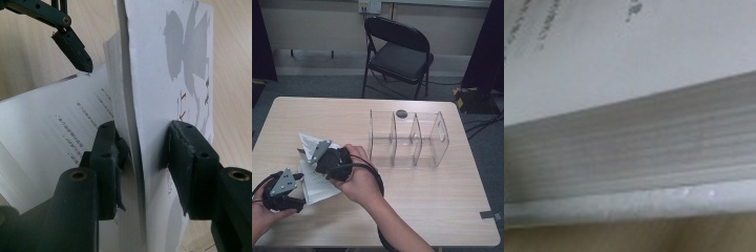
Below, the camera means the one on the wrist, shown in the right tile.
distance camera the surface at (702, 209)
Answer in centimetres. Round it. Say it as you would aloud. eight centimetres
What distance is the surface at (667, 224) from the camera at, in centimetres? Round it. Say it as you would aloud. fifteen centimetres
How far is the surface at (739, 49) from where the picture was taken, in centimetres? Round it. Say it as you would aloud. seven centimetres
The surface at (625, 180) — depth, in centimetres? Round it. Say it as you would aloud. nine centimetres
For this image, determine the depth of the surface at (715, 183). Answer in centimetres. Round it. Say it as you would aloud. eight centimetres
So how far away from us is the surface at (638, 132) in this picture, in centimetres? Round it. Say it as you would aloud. eight centimetres
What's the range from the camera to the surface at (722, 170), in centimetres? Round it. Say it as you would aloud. eight centimetres
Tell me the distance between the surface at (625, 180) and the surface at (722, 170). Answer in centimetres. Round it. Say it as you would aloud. two centimetres
